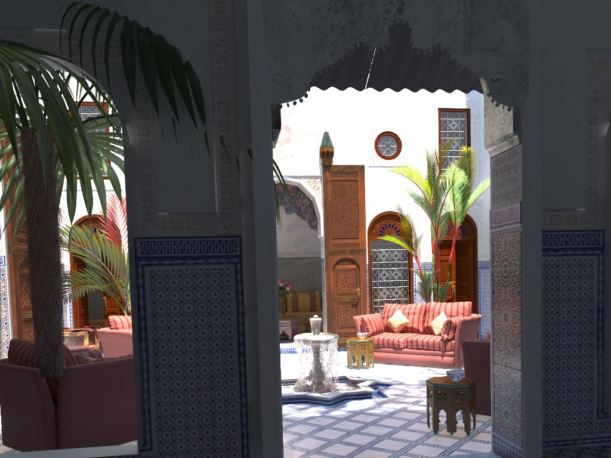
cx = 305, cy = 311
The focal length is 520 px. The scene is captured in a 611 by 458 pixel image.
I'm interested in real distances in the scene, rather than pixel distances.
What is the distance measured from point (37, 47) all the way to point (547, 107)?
2349mm

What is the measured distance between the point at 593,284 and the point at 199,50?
221 centimetres

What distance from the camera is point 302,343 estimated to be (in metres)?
4.58

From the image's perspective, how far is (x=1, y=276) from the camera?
4.91 meters

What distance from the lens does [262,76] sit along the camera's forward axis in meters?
2.08

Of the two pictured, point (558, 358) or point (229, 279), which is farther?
point (558, 358)

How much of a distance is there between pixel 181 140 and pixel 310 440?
189 centimetres

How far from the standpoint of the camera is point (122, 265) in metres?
5.65

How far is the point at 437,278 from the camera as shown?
6502mm

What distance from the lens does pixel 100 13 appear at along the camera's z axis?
2248 mm

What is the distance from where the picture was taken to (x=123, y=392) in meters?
3.17

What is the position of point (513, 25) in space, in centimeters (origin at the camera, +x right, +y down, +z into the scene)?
(88, -121, 222)

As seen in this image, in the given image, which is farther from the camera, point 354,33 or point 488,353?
point 488,353

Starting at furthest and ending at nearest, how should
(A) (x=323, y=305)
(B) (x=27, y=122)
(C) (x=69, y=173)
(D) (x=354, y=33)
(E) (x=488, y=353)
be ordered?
(A) (x=323, y=305) → (E) (x=488, y=353) → (B) (x=27, y=122) → (D) (x=354, y=33) → (C) (x=69, y=173)

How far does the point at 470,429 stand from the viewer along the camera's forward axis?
3221mm

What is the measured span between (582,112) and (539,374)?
133cm

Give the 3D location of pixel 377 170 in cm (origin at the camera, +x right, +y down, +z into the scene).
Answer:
(99, -194, 717)

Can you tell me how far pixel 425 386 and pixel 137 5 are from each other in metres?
3.64

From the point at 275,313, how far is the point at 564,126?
173 cm

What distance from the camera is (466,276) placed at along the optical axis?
751 cm

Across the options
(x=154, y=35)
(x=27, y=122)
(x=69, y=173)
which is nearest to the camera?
(x=69, y=173)

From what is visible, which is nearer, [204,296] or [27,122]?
[204,296]

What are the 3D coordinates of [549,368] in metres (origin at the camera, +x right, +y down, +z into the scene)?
(1.23, 0.29, 2.64)
